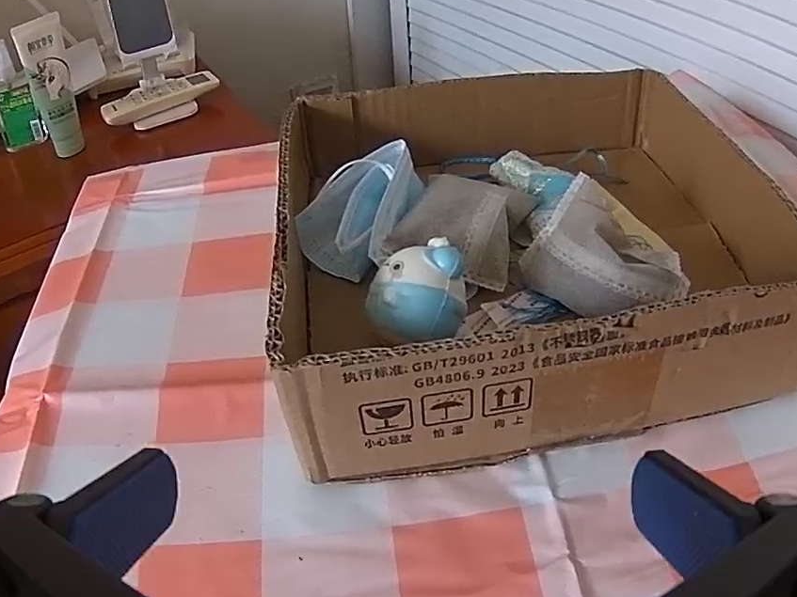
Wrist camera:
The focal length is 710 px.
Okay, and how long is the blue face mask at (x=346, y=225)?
About 77 millimeters
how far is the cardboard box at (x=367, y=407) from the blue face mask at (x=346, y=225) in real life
About 122 millimeters
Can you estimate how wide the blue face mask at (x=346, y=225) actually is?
About 44 millimeters
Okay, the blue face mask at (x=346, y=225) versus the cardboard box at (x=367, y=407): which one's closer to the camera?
The cardboard box
